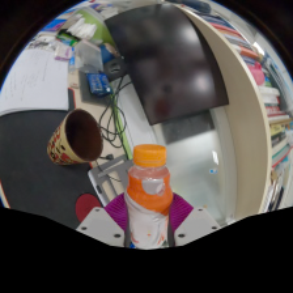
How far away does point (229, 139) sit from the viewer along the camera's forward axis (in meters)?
0.39

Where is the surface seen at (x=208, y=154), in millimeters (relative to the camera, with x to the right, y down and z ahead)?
(261, 39, 435)

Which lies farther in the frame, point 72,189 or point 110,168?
point 110,168

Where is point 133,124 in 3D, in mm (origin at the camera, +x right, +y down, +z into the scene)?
(-55, -87, 470)

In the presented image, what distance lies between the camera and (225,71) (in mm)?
239

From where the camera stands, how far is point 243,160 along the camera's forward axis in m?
0.31

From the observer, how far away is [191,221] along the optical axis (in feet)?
0.23

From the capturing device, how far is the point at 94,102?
352mm

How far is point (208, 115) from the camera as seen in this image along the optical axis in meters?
0.41

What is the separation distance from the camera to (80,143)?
0.21 metres

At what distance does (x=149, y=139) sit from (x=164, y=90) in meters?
0.20

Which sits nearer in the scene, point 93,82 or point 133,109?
point 93,82

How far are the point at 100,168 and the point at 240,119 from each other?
47.2 cm

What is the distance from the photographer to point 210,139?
0.42 metres

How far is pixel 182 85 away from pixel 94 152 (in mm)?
328

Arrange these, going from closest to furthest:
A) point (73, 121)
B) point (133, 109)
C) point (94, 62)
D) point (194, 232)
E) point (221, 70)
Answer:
point (194, 232) < point (73, 121) < point (221, 70) < point (94, 62) < point (133, 109)

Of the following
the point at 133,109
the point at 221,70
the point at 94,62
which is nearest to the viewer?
the point at 221,70

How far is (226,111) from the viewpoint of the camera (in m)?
0.36

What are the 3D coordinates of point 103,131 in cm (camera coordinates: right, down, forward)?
(-15.3, -5.1, 38.3)

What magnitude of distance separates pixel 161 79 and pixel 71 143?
0.33m

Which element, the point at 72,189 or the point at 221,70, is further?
the point at 221,70

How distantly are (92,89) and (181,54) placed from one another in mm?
320

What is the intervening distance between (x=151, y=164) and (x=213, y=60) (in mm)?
419
